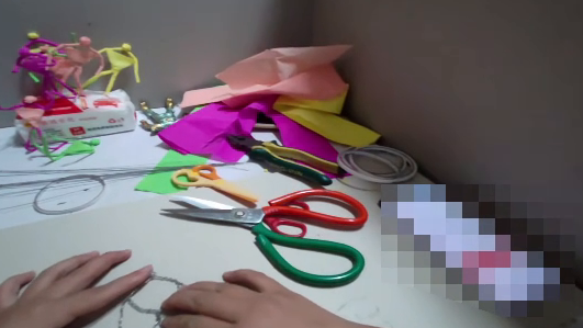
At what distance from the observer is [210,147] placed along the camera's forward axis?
0.51 metres

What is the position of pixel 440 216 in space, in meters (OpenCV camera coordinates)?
(0.153, 0.071, 0.383)

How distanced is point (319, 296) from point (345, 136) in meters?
0.30

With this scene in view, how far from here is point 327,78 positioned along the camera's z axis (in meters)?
0.53

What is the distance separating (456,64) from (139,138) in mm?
538

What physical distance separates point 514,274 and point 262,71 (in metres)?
0.44

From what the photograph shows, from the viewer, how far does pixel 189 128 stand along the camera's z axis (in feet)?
1.69

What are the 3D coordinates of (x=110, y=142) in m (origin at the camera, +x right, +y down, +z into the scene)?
(-0.286, -0.046, 0.512)

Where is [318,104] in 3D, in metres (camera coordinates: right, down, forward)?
(0.042, -0.128, 0.549)

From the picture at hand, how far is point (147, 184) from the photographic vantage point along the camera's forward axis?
43.1 centimetres

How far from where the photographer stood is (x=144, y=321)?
0.946ft

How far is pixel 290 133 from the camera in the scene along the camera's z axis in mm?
526

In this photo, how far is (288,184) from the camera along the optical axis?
0.43 meters

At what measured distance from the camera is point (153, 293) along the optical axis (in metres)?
0.31

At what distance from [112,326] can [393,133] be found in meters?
0.45

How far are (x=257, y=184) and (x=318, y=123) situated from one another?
180 mm

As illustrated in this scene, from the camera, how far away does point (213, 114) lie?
540mm
